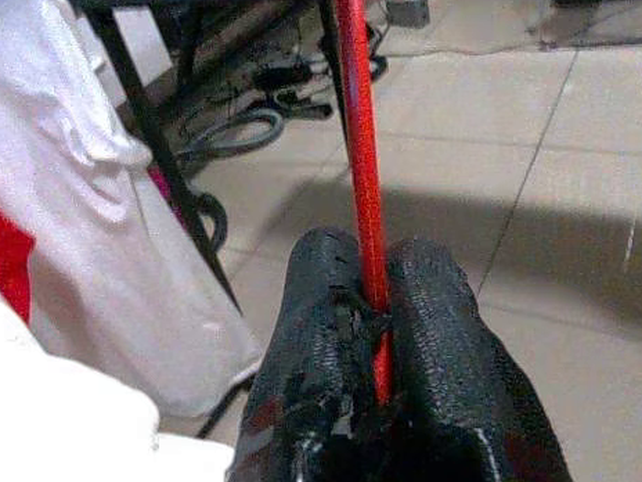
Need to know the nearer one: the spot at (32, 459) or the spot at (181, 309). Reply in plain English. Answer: Pretty sure it's the spot at (32, 459).
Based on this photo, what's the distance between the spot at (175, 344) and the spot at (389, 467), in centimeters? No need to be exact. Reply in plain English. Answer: Somewhere around 84 centimeters.
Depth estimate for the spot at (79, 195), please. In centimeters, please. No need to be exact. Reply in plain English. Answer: About 66 centimeters.
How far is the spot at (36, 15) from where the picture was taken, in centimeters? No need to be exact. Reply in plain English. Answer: 56 centimeters.
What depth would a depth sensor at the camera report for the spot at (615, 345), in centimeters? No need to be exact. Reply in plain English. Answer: Estimated at 92 centimeters.
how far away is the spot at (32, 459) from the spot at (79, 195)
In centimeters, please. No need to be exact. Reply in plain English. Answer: Around 48 centimeters.
